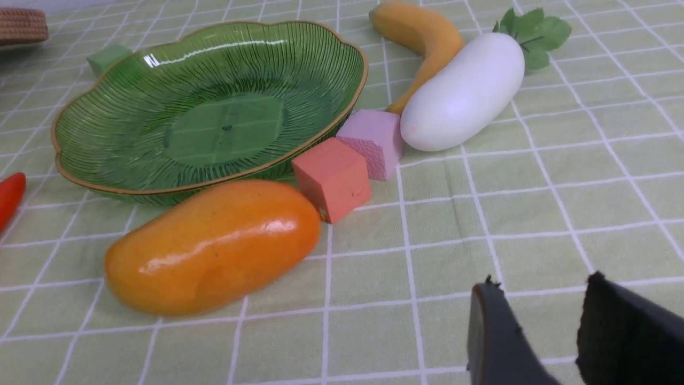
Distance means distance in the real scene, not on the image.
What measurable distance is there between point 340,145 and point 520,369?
0.819 feet

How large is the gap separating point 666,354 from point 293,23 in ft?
1.420

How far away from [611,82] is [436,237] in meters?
0.215

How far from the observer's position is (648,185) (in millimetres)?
302

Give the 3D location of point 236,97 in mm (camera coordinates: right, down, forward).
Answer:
(-108, -98, 455)

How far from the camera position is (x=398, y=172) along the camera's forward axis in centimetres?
34.4

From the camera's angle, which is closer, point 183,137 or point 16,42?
point 183,137

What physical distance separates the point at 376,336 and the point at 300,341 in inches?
1.58

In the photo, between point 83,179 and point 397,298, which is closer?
point 397,298

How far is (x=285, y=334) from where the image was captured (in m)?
0.260

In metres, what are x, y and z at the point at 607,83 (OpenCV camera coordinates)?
(0.202, -0.093, 0.387)

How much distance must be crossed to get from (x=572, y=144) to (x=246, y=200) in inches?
8.99

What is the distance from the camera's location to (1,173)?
16.44 inches

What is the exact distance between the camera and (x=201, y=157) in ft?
1.284

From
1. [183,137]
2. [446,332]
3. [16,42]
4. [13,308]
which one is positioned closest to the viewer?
[446,332]

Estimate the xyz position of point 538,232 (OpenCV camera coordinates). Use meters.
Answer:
(0.110, 0.018, 0.287)

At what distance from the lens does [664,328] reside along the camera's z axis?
8.8 cm

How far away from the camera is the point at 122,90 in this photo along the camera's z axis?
0.445 metres

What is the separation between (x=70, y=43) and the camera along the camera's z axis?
624mm

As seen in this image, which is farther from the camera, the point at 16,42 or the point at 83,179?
the point at 16,42

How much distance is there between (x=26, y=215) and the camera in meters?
0.370

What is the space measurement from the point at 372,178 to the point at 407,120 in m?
0.047

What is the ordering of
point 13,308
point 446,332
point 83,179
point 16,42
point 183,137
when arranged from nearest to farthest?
point 446,332
point 13,308
point 83,179
point 183,137
point 16,42
